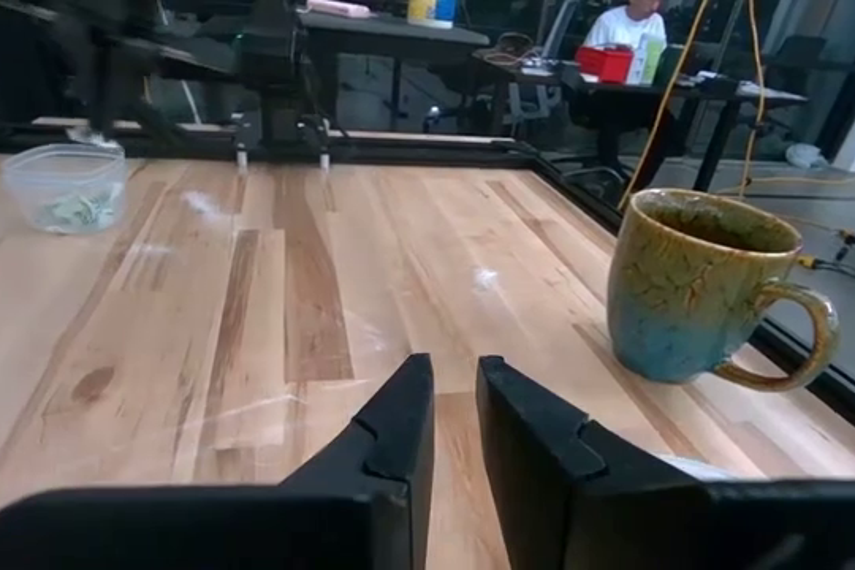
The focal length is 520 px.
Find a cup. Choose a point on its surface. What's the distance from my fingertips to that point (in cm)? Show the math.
Where the fingertips would meet: at (460, 376), depth ≈ 10.9 cm
Cup: at (705, 258), depth ≈ 28.8 cm
Ahead = object depth - fingertip depth = 28.8 - 10.9 = 17.9 cm
Right of the fingertips ≈ 15.5 cm
Down from the fingertips ≈ -3.5 cm
Total distance = √(ahead² + right² + down²) = √(17.9² + 15.5² + (-3.5)²) = 23.9 cm
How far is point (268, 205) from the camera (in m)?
0.56
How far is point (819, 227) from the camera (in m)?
3.13
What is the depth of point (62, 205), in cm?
44.1
